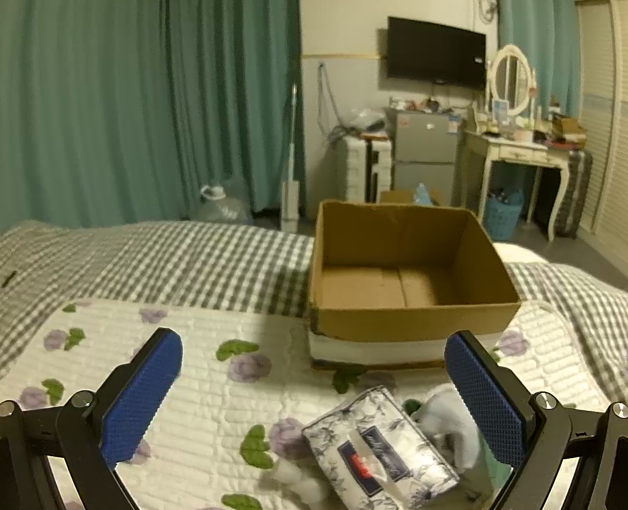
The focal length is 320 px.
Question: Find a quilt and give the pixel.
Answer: 212,389

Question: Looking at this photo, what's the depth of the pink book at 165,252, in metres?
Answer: I can't tell, because I don't see any pink book.

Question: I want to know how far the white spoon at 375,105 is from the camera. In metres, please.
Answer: This photo doesn't show any white spoon.

